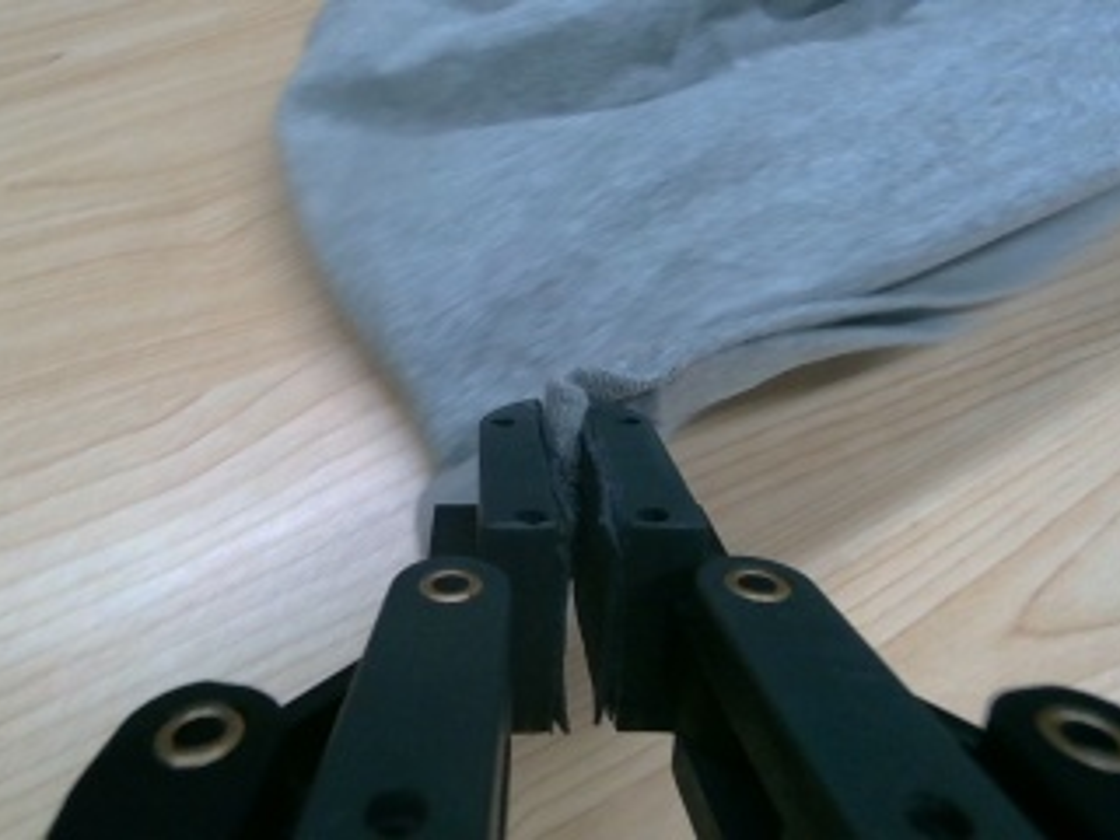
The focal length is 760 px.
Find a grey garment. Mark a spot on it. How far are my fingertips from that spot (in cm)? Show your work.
Where the fingertips would meet: at (548, 471), depth ≈ 11.4 cm
Grey garment: at (656, 201), depth ≈ 18.6 cm
Forward = object depth - fingertip depth = 18.6 - 11.4 = 7.2 cm
Right of the fingertips ≈ 3.3 cm
Down from the fingertips ≈ -6.1 cm
Total distance = sqrt(forward^2 + right^2 + down^2) = sqrt(7.2^2 + 3.3^2 + (-6.1)^2) = 10.0 cm
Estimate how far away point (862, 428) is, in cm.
18.1
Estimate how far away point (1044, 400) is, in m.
0.184
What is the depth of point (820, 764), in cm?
5.1
